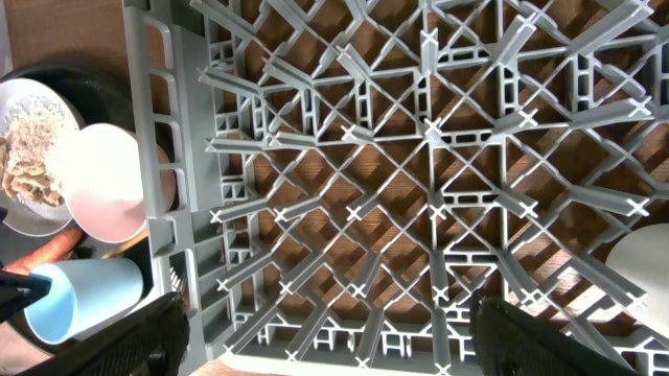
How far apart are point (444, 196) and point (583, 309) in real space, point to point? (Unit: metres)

~0.143 metres

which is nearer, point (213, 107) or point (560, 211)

Point (560, 211)

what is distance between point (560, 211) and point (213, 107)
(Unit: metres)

~0.318 metres

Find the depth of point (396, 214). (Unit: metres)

~0.309 metres

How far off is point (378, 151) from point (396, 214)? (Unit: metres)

~0.059 metres

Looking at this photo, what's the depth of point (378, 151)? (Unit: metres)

~0.307 metres

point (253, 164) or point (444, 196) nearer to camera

Point (444, 196)

